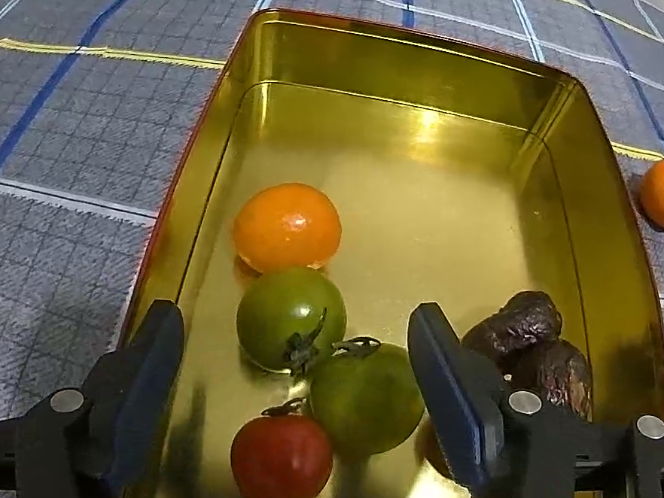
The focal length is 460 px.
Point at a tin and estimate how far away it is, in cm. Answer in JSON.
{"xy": [613, 180], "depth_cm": 16.8}
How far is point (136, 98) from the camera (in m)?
0.24
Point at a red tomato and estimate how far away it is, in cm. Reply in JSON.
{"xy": [281, 463], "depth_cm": 11.3}
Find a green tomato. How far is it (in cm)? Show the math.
Position in the image: (289, 329)
Opposite edges: (236, 320), (346, 320)
Size in pixels = 346 - 236 = 110 px
True size: about 3.5 cm
Depth = focal length * true size / size in pixels = 460 * 3.5 / 110 = 14.6 cm
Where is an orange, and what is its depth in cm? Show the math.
Position in the image: (287, 227)
Opposite edges: (232, 232), (340, 221)
Size in pixels = sqrt((340 - 232)^2 + (232 - 221)^2) = 109 px
True size: about 3.9 cm
Depth = focal length * true size / size in pixels = 460 * 3.9 / 109 = 16.5 cm
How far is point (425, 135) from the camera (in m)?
0.23
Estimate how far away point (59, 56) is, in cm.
26.1
